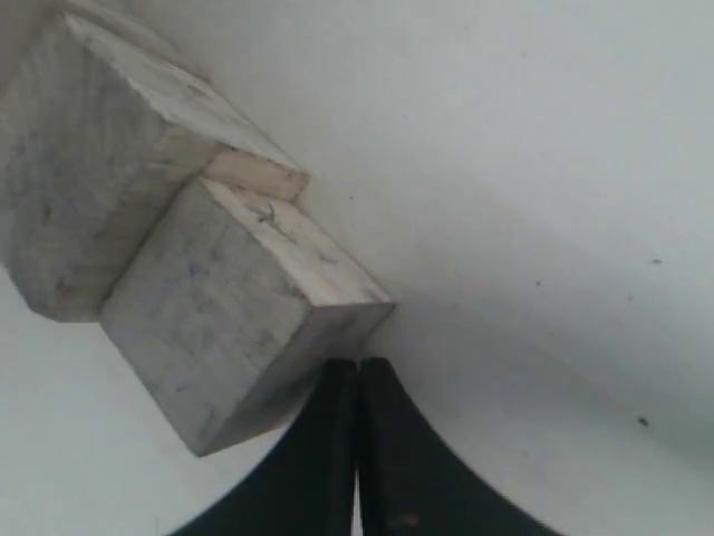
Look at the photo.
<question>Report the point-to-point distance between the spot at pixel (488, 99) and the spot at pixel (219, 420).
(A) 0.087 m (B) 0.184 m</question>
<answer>A</answer>
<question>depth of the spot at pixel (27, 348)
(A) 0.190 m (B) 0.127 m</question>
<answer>A</answer>
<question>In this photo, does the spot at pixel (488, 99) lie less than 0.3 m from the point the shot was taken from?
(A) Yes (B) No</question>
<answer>A</answer>
